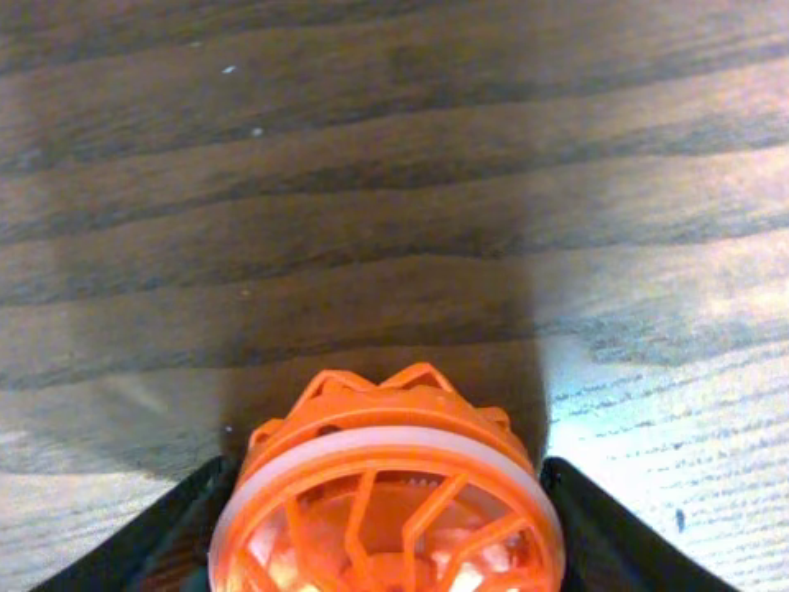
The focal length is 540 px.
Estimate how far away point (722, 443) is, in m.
0.10
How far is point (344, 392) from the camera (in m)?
0.08
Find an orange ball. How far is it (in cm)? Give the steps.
Location: (385, 504)
Edges: (240, 477), (536, 477)
Size in the image = 536 - 240 = 296 px
Physical size ≈ 4.1 cm
Distance = focal length * physical size / size in the image = 540 * 4.1 / 296 = 7.5 cm
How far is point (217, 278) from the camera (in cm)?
8.4
